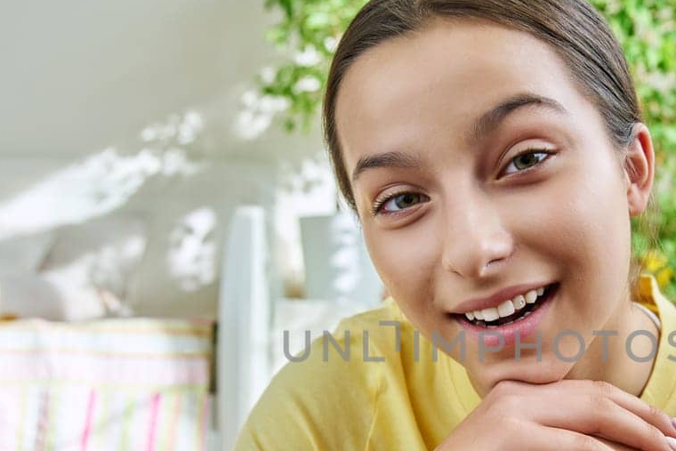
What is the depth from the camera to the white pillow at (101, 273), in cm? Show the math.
Opposite edges: (43, 265), (140, 264)
Real size parallel to the image plane: about 26.3 cm
Size in pixels = sqrt((140 - 43)^2 + (265 - 264)^2) = 97 px
Focal length: about 990 px
Distance = focal length * real size / size in pixels = 990 * 26.3 / 97 = 268.4 cm
